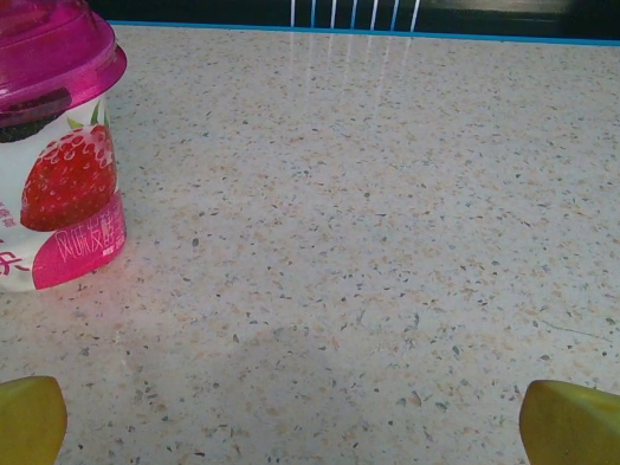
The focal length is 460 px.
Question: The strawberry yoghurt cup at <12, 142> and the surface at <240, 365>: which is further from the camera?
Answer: The surface at <240, 365>

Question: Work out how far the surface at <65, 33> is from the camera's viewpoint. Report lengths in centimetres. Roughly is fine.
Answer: 14 cm

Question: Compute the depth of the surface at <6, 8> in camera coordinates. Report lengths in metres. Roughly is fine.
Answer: 0.14 m

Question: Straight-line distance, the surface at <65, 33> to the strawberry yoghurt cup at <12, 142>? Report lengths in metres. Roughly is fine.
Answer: 0.04 m

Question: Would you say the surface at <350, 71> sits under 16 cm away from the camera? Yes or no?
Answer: No

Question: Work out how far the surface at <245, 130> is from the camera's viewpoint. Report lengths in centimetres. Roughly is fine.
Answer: 29 cm

